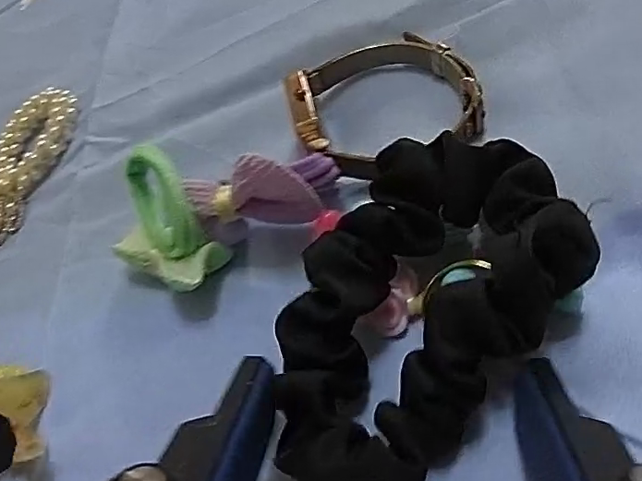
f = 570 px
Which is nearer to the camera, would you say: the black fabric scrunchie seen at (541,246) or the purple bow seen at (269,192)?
the black fabric scrunchie
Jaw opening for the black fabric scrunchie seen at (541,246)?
47 mm
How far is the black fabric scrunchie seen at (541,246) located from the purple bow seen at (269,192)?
74 mm
